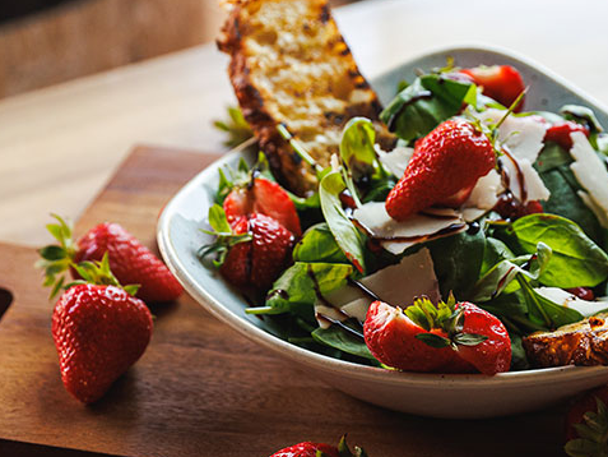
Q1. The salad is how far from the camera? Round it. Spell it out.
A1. Fifty-nine centimetres.

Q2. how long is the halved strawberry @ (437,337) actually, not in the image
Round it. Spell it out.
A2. Five centimetres.

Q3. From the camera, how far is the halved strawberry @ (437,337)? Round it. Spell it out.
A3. Fifty-four centimetres.

